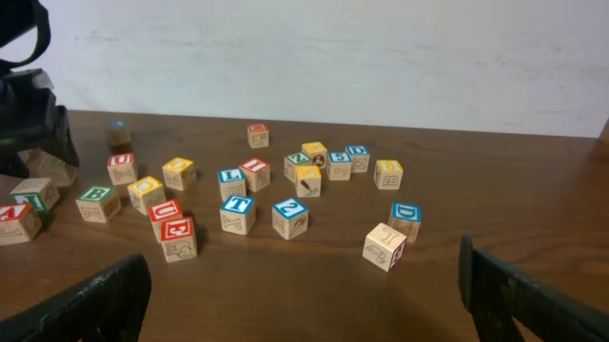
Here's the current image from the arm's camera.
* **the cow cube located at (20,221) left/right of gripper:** left
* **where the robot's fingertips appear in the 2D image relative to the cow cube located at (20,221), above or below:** below
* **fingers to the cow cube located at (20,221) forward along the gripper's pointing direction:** 7 inches
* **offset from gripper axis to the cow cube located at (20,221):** 11 inches to the left, 4 inches down
